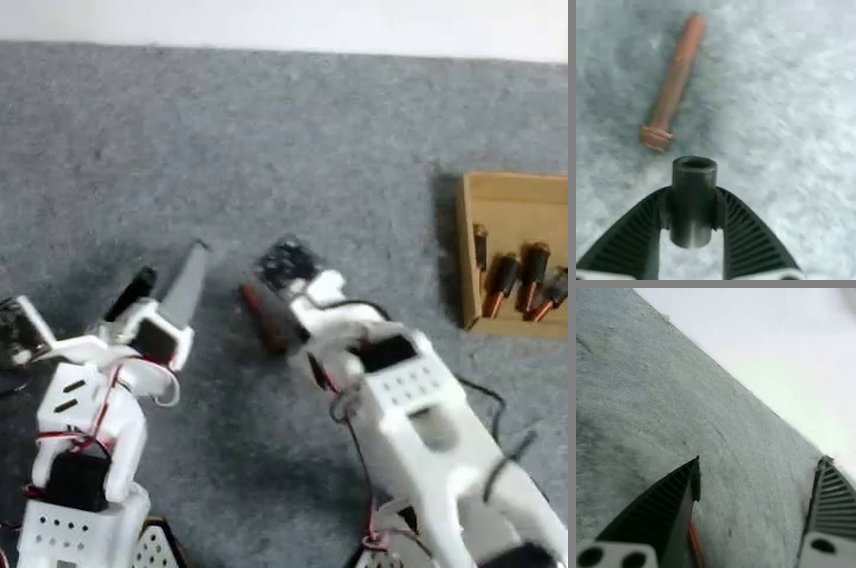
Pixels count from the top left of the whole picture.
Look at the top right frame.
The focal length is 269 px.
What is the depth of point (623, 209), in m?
0.143
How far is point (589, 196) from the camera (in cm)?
14.0
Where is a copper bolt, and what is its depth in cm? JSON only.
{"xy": [673, 84], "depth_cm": 13.7}
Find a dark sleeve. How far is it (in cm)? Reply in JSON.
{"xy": [693, 179], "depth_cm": 10.7}
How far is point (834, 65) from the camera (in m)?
0.160
